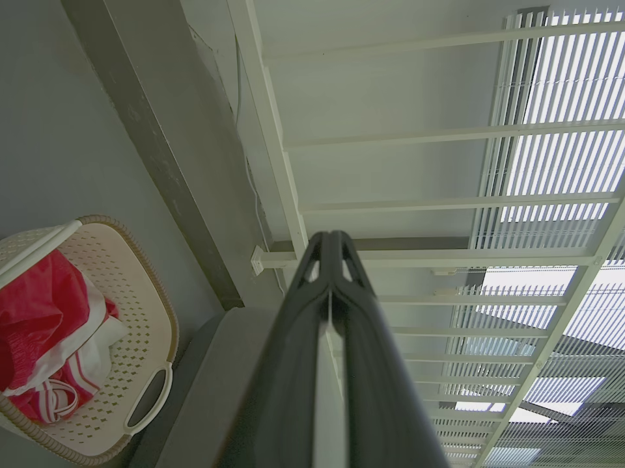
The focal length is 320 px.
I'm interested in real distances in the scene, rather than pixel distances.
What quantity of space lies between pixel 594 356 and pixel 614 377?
0.799 ft

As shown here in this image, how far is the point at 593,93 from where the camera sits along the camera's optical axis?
0.763m

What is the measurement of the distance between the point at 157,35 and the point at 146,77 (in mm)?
108

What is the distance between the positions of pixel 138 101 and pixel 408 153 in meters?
0.772

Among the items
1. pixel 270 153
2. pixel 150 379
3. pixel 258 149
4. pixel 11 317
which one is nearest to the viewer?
pixel 11 317

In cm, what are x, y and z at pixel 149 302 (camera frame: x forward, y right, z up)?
(52.9, -27.0, -11.4)

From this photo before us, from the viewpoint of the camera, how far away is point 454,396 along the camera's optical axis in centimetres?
142.7

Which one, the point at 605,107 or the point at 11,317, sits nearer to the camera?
the point at 11,317

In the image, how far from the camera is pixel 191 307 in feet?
2.685

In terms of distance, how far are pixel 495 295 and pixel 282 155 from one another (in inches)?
35.22

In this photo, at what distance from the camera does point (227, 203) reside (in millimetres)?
874

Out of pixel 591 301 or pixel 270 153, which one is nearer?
pixel 270 153

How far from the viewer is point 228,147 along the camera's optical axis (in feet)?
2.888

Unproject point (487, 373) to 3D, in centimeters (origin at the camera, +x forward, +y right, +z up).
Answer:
(134.8, 75.1, -60.2)

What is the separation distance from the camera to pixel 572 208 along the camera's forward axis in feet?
3.241

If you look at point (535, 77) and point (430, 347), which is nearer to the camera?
point (535, 77)

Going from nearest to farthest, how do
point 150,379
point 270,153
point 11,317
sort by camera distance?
1. point 11,317
2. point 150,379
3. point 270,153

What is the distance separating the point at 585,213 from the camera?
3.239ft

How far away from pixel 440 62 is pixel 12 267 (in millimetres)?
968

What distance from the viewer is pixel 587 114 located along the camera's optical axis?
0.795 metres

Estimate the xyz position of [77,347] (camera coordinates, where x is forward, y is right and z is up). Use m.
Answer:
(0.450, -0.335, -0.163)

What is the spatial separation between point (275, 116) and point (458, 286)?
2.802ft

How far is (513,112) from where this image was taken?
822 mm
